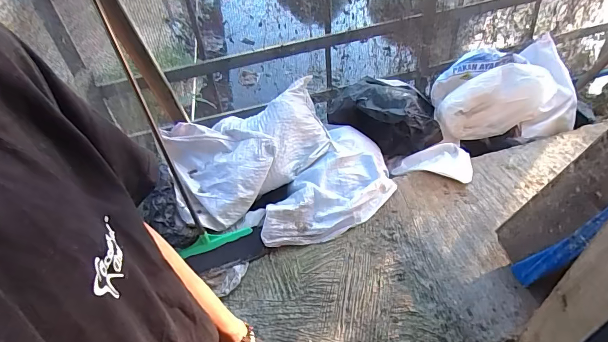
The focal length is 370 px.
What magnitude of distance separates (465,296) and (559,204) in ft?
1.462

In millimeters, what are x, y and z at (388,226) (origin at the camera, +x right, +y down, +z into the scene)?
(333, 219, 1480)

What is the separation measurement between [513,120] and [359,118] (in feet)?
2.443

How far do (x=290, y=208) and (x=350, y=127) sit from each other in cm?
60.4

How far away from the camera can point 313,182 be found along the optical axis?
1545 mm

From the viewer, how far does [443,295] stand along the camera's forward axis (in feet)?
4.237

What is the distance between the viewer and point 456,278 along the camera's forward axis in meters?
1.303

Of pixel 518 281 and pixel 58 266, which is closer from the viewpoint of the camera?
pixel 58 266

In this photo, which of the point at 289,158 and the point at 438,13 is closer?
the point at 289,158

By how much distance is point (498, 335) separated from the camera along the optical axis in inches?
45.67

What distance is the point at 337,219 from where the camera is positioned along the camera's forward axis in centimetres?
147.6

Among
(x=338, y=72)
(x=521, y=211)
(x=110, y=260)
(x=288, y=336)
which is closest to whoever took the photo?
(x=110, y=260)

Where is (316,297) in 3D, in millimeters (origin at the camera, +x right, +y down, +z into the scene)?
(43, 459, 1358)

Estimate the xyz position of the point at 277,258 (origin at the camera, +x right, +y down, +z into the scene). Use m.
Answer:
(-0.102, 0.339, 1.445)

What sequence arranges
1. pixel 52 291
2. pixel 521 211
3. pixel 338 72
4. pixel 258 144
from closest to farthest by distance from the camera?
pixel 52 291, pixel 521 211, pixel 258 144, pixel 338 72

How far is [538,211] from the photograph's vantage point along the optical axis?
1094 mm

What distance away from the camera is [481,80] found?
174.7 cm

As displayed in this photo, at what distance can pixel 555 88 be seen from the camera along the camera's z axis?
1.771m

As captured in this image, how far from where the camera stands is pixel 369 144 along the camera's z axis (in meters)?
1.715

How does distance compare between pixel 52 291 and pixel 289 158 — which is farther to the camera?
pixel 289 158

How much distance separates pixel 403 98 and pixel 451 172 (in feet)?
1.403

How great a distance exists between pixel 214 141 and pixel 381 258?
841mm

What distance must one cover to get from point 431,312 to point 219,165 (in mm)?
984
